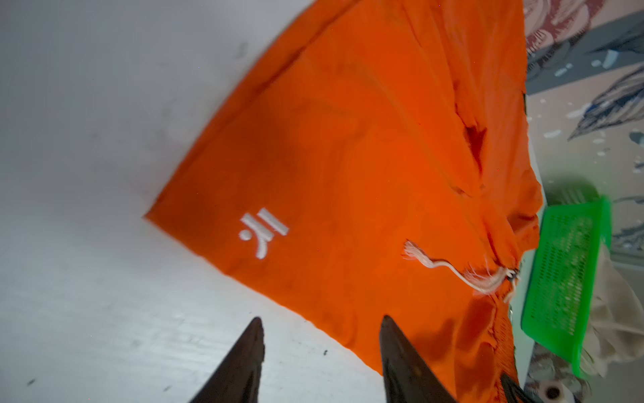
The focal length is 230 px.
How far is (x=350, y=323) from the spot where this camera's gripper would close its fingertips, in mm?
134

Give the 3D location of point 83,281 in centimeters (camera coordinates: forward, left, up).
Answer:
(10.9, 11.5, -3.9)

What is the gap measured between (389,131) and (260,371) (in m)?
0.202

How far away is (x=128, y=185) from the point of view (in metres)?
0.116

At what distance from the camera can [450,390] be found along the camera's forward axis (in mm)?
300

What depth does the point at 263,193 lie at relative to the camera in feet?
0.517

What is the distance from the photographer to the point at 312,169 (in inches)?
7.04

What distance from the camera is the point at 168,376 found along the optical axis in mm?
132

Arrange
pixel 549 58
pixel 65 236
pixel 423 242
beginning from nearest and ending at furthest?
1. pixel 65 236
2. pixel 423 242
3. pixel 549 58

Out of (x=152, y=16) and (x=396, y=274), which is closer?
(x=152, y=16)

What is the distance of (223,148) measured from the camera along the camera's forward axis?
0.141 meters

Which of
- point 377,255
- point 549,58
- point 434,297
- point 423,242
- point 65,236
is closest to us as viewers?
point 65,236

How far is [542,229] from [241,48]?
2.480ft

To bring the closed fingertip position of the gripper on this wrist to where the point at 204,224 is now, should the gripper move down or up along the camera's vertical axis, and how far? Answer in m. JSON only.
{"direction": "up", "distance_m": 0.035}

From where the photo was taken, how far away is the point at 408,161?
23.8 centimetres

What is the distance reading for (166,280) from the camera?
0.129m

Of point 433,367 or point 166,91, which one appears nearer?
point 166,91

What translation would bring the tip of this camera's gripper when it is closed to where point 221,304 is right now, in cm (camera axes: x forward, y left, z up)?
(5.2, 6.4, -1.4)

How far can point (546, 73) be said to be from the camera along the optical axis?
0.422 metres

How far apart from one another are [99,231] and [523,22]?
0.566 meters

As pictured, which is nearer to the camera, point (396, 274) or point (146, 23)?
point (146, 23)

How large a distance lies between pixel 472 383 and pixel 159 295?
0.414m

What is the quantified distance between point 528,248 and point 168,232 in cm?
63.4

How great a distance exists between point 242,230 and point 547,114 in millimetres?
647

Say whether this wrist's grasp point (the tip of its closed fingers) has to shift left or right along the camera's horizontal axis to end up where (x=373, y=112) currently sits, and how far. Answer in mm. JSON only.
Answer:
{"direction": "right", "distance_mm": 49}

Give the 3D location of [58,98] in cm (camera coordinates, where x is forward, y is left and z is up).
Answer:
(10.1, 11.8, 4.1)

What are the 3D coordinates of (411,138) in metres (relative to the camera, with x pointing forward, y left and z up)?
(0.236, -0.094, 0.057)
